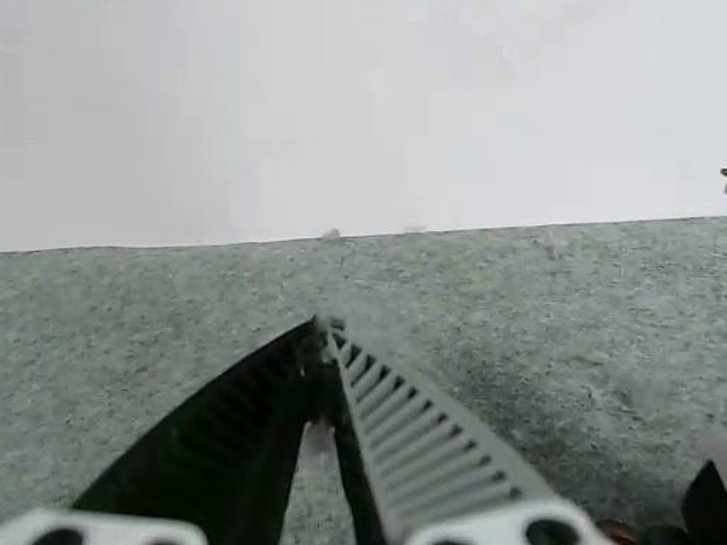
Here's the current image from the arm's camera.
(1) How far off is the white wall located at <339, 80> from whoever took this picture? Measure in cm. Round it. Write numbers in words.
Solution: Forty-two centimetres
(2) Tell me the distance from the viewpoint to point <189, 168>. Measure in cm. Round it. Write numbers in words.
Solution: Forty-four centimetres
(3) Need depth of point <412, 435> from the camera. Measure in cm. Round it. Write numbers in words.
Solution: Ten centimetres
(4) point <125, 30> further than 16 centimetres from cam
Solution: Yep
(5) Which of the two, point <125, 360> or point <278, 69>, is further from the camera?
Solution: Point <278, 69>
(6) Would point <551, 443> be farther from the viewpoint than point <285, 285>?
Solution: Nope
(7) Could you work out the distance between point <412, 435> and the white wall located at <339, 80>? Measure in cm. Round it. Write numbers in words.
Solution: Thirty-five centimetres
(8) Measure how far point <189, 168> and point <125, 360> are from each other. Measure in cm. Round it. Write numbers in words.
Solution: Sixteen centimetres
